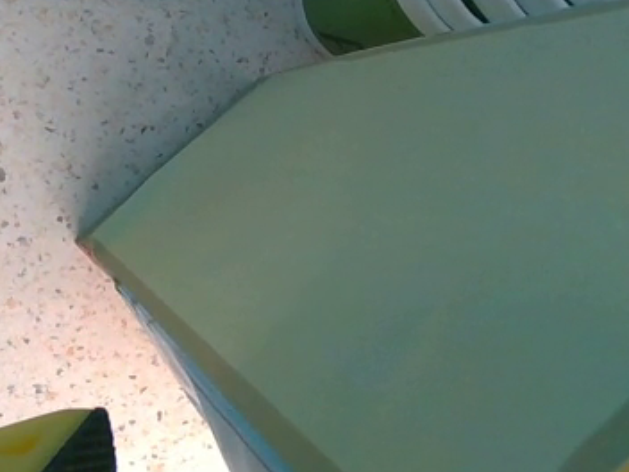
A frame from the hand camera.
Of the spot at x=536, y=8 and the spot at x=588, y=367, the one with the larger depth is the spot at x=536, y=8.
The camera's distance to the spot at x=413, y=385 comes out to 8.3 centimetres.
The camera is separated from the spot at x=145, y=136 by 30.0 centimetres.
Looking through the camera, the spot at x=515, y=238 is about 9.3 centimetres away.
